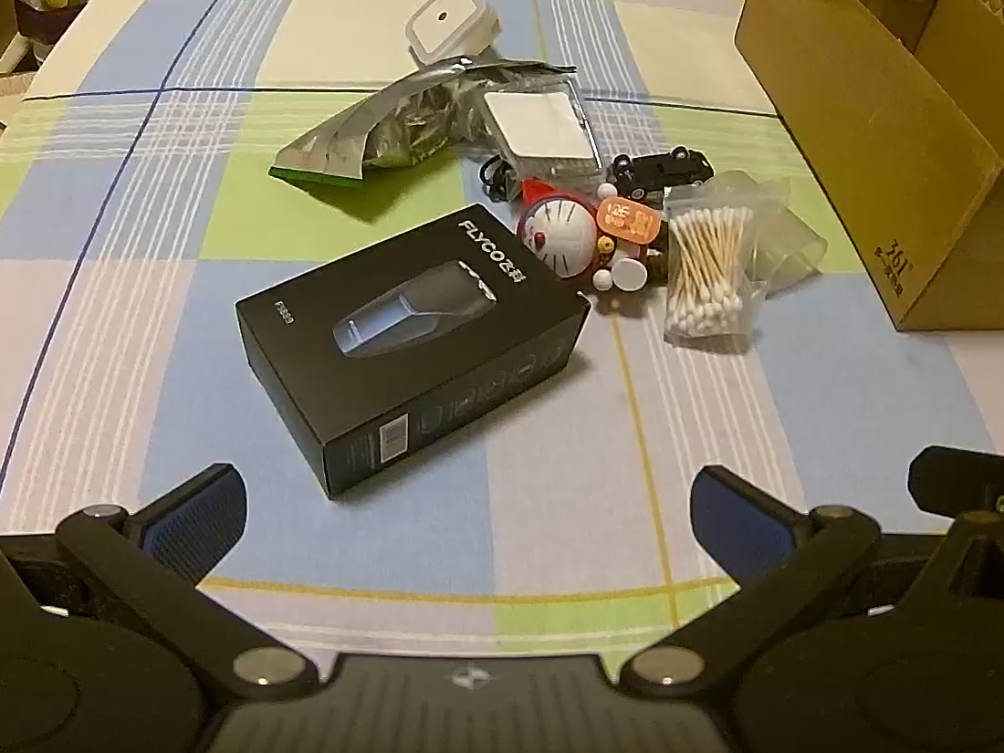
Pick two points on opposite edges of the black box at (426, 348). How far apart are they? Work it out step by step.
Physical size ≈ 8.8 cm
Opposite edges: (370, 246), (467, 421)
Size in the image = √((467 − 370)² + (421 − 246)²) = 200 px
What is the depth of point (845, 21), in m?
0.39
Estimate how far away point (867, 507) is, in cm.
28.1
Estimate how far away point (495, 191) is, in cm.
40.1
